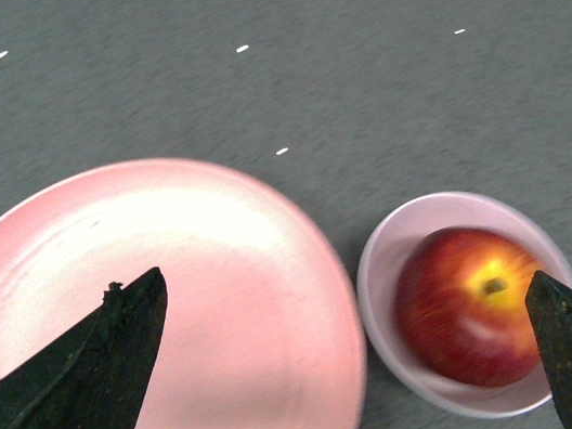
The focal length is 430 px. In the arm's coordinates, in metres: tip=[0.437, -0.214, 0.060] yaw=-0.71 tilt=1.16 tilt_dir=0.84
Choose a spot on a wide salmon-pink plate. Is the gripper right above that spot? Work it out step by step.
Wide salmon-pink plate: pixel (258, 379)
Going straight down, the gripper lands at: (298, 417)
Error right in the image: about -0.021 m
Error up in the image: about 0.017 m
Image right, in the arm's axes = (cos(yaw), sin(yaw)) = (cos(-0.71), sin(-0.71)) = (0.758, -0.652)
Image up, in the arm's axes = (-sin(yaw), cos(yaw)) = (0.652, 0.758)
Move = error right * image right + error up * image up = -0.021 * (0.758, -0.652) + 0.017 * (0.652, 0.758) = (-0.005, 0.027) m
New position = tip + move = (0.437, -0.214) + (-0.005, 0.027) = (0.432, -0.187) m
Distance to move = sqrt((-0.005)^2 + 0.027^2) = 0.027 m
Lined up (within 0.02 m)? 0.027 >= 0.02, so no
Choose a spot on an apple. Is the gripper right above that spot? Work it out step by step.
Apple: pixel (460, 313)
Going straight down, the gripper lands at: (298, 417)
Error right in the image: about 0.069 m
Error up in the image: about 0.033 m
Image right, in the arm's axes = (cos(yaw), sin(yaw)) = (cos(-0.71), sin(-0.71)) = (0.758, -0.652)
Image up, in the arm's axes = (-sin(yaw), cos(yaw)) = (0.652, 0.758)
Move = error right * image right + error up * image up = 0.069 * (0.758, -0.652) + 0.033 * (0.652, 0.758) = (0.074, -0.020) m
New position = tip + move = (0.437, -0.214) + (0.074, -0.020) = (0.511, -0.234) m
Distance to move = sqrt(0.074^2 + (-0.020)^2) = 0.077 m
Lined up (within 0.02 m)? 0.077 >= 0.02, so no
